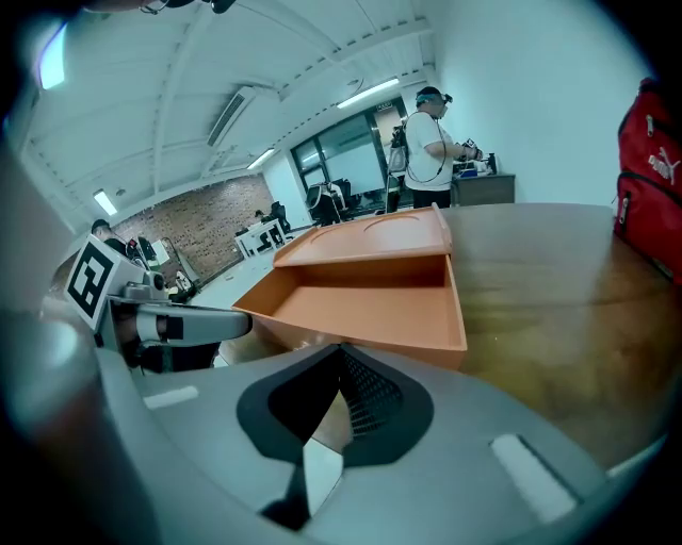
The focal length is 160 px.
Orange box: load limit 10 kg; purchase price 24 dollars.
Does the spot at x=324, y=154 or the spot at x=464, y=194 sit farther from the camera? -> the spot at x=324, y=154
How far is the spot at x=464, y=194 from the person at x=433, y=144? -> 0.46 meters
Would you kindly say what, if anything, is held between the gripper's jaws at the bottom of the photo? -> The gripper does not appear to be holding anything between its jaws.
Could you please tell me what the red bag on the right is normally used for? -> Carrying personal belongings
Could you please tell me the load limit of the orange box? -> 10 kg
I need to know: is the person at x=433, y=144 over 0.35 meters from the camera? -> yes
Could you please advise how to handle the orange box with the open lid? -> Lift it gently, keeping it level
